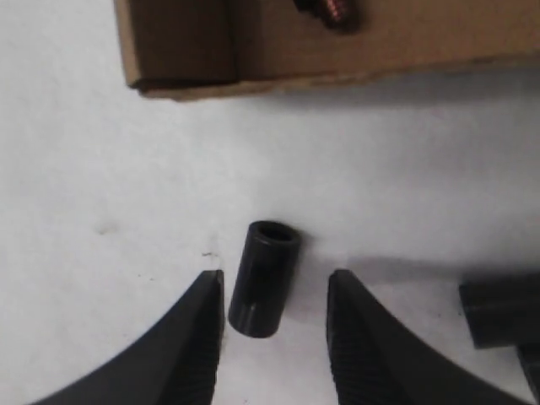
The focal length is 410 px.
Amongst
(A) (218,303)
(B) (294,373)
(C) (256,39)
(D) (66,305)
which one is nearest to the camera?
(A) (218,303)

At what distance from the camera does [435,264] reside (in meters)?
0.127

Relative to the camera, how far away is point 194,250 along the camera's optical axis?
5.89 inches

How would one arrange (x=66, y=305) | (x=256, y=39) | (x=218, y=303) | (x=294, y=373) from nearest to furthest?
1. (x=218, y=303)
2. (x=256, y=39)
3. (x=294, y=373)
4. (x=66, y=305)

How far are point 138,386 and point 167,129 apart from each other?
0.311 feet

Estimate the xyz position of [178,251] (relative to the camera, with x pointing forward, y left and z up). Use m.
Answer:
(0.151, 0.034, -0.024)

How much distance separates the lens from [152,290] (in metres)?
0.158

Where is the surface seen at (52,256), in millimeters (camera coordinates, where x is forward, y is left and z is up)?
(168, 88, -28)

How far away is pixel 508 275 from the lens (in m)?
0.123

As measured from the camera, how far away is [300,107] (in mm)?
129

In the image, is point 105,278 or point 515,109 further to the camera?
point 105,278

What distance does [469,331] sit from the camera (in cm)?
12.3

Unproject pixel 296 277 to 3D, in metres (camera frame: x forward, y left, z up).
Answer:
(0.141, -0.008, -0.031)

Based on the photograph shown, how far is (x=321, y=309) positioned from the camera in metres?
0.141

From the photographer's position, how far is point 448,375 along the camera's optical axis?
2.65 inches

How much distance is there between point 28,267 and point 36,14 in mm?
98

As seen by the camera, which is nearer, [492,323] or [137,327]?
[492,323]

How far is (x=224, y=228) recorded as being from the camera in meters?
0.145

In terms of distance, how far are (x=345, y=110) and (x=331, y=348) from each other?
0.067m

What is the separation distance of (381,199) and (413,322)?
4.1 centimetres

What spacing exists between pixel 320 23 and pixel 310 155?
39 millimetres

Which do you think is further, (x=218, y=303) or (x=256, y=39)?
(x=256, y=39)

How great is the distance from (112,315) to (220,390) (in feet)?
0.167
